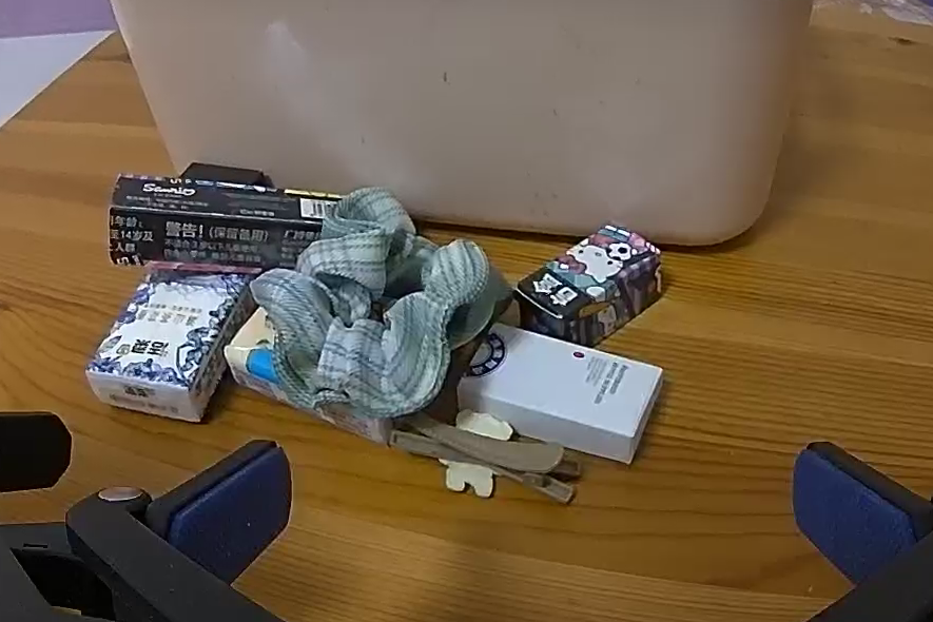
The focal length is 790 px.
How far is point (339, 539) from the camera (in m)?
0.222
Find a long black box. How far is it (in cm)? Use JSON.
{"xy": [200, 218], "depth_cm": 26.3}
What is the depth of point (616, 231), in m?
0.289
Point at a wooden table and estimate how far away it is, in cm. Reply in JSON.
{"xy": [928, 371], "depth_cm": 26.5}
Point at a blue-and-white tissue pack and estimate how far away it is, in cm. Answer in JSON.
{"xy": [169, 345], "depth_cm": 25.2}
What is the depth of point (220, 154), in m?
0.315
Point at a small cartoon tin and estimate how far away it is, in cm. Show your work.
Location: (590, 282)
Edge pixels: (531, 330), (656, 247)
Apparent size = sqrt((656 - 531)^2 + (330 - 247)^2) = 150 px
True size ≈ 5.4 cm
Depth = focal length * true size / apparent size = 790 * 5.4 / 150 = 28.4 cm
